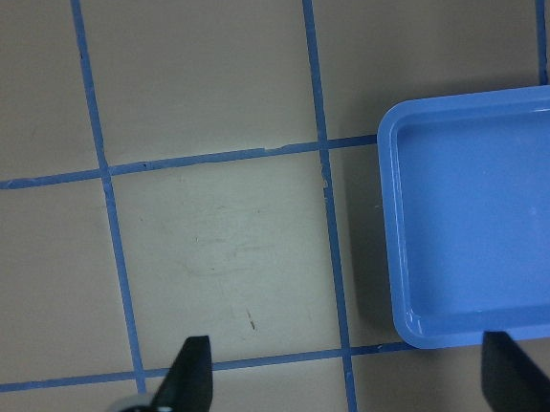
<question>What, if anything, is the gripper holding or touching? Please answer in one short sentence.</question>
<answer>The gripper does not appear to be holding or touching anything.</answer>
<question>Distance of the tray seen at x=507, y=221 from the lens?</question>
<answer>48.8 centimetres</answer>
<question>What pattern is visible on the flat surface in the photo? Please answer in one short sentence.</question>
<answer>The surface has a grid of blue lines on a beige-grey background.</answer>
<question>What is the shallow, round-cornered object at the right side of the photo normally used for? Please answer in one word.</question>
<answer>Holding</answer>
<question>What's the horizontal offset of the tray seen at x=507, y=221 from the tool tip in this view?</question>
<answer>20.4 centimetres to the right</answer>
